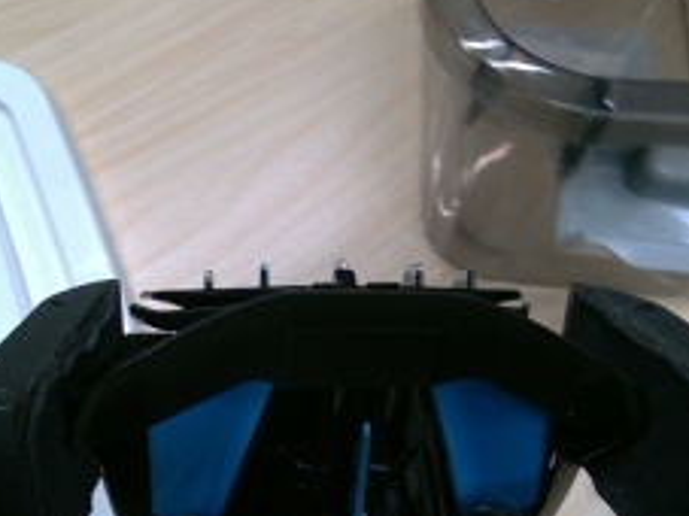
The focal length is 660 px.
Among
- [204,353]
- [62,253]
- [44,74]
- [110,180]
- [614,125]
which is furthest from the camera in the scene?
[44,74]

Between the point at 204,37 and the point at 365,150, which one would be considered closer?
the point at 365,150

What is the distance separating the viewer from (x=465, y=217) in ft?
0.868

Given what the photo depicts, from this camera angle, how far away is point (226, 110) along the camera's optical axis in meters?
0.286

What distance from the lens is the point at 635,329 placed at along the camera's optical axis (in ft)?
0.286

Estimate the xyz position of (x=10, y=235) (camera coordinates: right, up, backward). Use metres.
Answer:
(-0.134, 0.009, -0.254)

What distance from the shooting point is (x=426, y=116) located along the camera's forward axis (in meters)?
0.284

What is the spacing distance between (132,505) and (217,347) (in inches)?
0.99

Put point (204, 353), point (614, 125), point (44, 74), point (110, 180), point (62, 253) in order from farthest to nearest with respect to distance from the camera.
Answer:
point (44, 74) → point (110, 180) → point (62, 253) → point (614, 125) → point (204, 353)

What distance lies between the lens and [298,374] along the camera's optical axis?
0.239ft

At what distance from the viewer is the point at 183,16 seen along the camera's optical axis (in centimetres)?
30.8

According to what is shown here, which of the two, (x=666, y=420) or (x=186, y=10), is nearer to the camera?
(x=666, y=420)

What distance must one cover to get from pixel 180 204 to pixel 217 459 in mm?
201

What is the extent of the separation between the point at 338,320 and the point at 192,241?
0.197m

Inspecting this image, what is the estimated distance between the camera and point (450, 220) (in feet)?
0.870

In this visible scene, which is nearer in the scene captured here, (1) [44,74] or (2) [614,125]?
(2) [614,125]

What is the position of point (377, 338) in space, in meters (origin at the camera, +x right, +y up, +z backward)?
(0.003, -0.009, -0.073)

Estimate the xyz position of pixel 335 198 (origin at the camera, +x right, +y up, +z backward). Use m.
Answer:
(-0.005, 0.024, -0.271)

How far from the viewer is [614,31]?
311 mm

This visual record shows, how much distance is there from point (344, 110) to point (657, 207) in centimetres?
15.8

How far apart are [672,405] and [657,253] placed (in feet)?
0.294

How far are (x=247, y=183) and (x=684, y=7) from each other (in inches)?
8.50

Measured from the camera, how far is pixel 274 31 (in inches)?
12.06
